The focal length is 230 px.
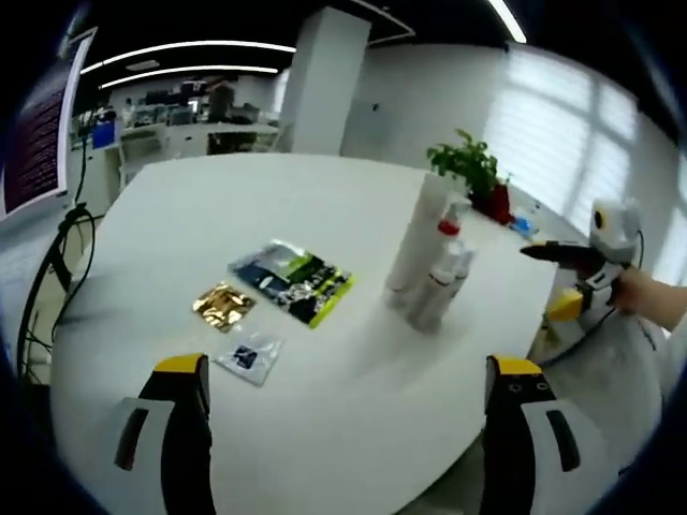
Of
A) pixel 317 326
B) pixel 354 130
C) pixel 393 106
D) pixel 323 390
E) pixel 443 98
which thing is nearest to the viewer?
pixel 323 390

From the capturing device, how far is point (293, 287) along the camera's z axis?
0.304 metres

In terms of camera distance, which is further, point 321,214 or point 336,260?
point 321,214

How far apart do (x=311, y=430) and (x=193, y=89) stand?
5441 millimetres

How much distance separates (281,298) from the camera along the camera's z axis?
28.3cm

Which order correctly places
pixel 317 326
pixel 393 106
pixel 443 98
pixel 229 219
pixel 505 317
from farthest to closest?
pixel 393 106
pixel 443 98
pixel 229 219
pixel 505 317
pixel 317 326

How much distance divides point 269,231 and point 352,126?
12.516 ft

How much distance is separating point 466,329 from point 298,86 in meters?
3.043

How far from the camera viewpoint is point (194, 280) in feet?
0.871

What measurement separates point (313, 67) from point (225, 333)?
9.781 ft

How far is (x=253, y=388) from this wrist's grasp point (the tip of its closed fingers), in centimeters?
12.8

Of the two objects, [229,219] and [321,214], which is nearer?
[229,219]

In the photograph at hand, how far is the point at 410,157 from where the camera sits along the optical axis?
280.0 cm

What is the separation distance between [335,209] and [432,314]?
365mm

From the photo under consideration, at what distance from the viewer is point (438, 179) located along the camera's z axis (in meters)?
0.223

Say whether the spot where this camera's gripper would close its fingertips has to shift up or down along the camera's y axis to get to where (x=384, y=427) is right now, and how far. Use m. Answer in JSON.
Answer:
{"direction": "down", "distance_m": 0.115}

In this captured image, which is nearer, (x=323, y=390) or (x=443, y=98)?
(x=323, y=390)

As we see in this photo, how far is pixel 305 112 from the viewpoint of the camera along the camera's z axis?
7.785 feet

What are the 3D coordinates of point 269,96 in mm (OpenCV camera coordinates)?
(-2169, -4451, 4911)

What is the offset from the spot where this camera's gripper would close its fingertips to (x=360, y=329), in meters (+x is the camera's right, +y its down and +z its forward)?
(0.018, 0.041, 0.148)

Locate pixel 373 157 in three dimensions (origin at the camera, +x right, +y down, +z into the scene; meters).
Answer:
(0.393, -1.555, 3.333)

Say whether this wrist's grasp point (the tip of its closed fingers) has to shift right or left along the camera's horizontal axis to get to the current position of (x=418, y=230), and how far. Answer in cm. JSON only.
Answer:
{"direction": "right", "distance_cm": 8.2}

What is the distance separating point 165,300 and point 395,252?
1.337ft

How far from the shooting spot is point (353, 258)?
0.401 meters

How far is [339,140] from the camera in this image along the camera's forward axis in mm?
2875

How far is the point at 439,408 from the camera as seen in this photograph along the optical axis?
0.195 meters

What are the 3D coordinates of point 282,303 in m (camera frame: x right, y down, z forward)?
(-0.083, 0.060, 0.277)
